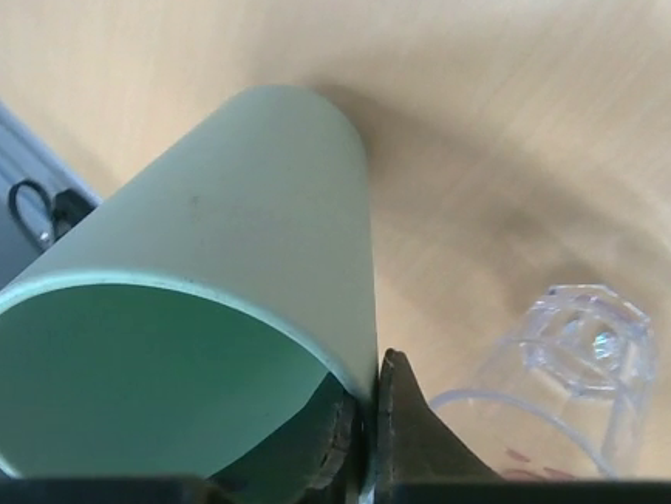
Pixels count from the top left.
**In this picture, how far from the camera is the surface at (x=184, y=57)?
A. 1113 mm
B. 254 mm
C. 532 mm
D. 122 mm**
B. 254 mm

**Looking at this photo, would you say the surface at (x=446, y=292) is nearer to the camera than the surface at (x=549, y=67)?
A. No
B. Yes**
A. No

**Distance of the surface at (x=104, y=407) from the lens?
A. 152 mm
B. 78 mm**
A. 152 mm

